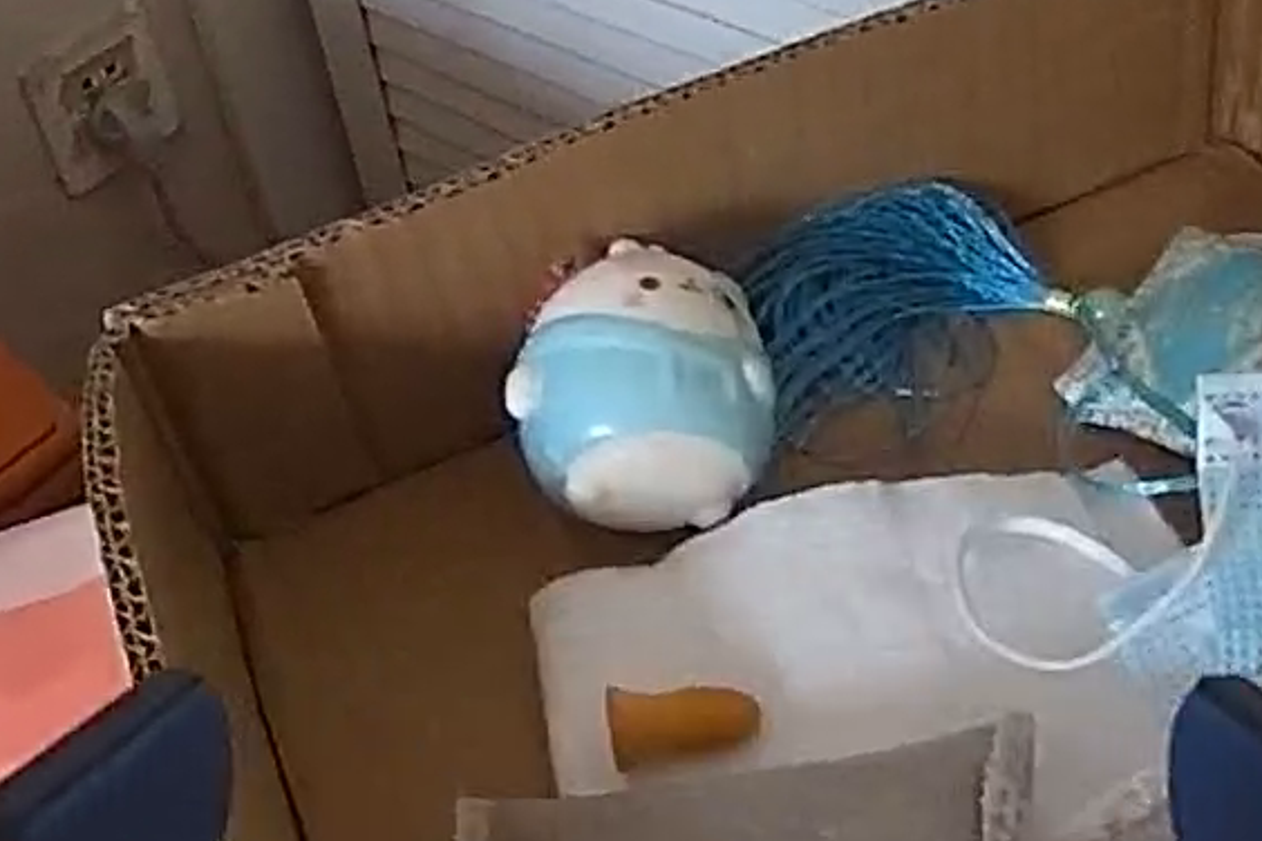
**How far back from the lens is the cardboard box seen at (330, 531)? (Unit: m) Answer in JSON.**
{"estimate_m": 0.315}

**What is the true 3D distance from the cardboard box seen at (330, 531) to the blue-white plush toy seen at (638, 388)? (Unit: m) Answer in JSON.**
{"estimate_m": 0.078}

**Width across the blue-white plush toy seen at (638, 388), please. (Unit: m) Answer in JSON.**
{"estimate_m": 0.046}

